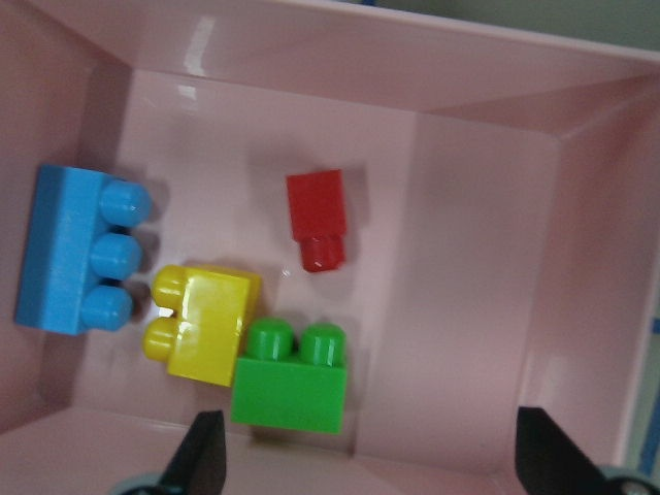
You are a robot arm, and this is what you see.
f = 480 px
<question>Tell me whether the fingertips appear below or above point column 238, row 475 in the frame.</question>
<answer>Above</answer>
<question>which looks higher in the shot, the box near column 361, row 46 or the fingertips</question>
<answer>The box near column 361, row 46</answer>
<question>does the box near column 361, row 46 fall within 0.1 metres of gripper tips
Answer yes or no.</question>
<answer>No</answer>
